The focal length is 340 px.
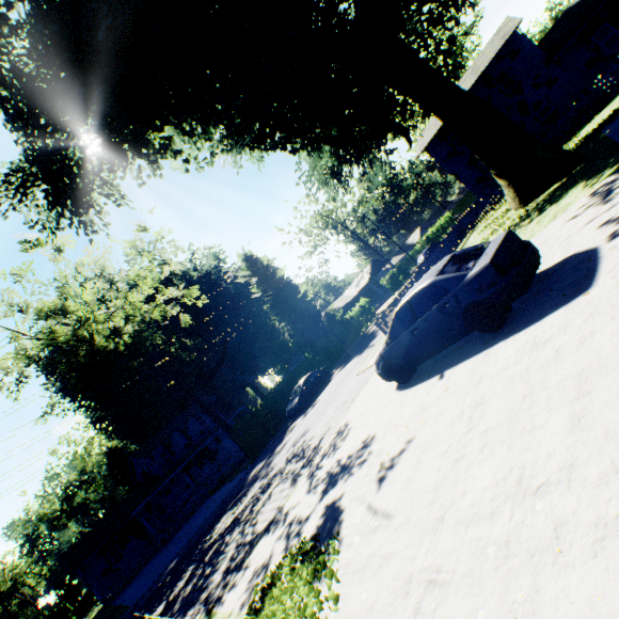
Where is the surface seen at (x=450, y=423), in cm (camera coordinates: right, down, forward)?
(216, 173, 523)

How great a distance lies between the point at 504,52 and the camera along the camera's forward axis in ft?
82.8

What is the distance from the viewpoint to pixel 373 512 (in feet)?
16.7

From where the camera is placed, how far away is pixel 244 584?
23.7 feet

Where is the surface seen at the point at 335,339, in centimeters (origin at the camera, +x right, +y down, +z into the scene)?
(283, 322, 3683)

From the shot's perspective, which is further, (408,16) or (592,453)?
(408,16)

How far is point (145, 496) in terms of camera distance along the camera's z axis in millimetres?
35050

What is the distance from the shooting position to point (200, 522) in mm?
23984

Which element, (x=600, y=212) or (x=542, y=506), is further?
(x=600, y=212)

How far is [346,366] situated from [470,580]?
22341 millimetres

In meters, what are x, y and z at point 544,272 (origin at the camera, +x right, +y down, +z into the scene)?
(4.79, -0.76, 6.85)

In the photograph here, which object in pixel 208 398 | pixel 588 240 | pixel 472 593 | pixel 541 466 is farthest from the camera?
pixel 208 398

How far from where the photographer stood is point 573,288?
530 centimetres

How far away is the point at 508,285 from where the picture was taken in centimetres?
599

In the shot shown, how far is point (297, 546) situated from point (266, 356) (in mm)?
65211

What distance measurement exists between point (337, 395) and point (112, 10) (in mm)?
16302

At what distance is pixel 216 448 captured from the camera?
145 feet

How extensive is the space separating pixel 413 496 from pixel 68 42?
1879 cm

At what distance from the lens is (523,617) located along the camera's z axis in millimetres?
2319

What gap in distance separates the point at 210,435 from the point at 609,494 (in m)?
41.8

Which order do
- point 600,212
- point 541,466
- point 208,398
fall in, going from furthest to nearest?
point 208,398
point 600,212
point 541,466

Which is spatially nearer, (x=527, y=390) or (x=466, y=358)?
(x=527, y=390)

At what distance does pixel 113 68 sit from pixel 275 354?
211 feet
